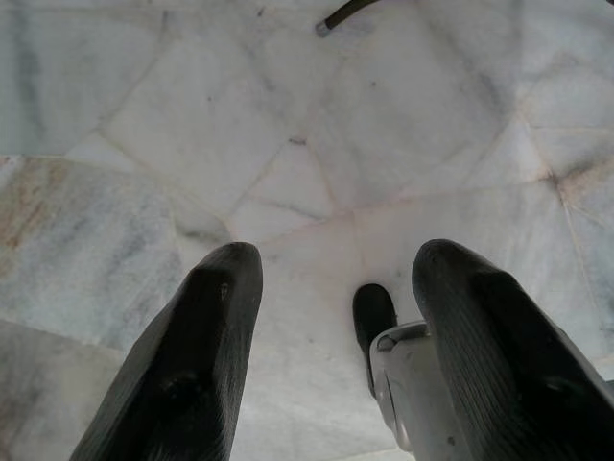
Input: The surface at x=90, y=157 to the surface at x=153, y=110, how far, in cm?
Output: 15.7 cm
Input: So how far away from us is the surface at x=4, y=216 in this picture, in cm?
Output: 76.0 cm
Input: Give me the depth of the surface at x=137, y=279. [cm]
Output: 72.2 cm
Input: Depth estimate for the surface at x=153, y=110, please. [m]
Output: 0.776 m
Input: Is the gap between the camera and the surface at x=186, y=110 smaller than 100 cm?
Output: yes
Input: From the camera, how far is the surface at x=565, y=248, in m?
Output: 0.680 m
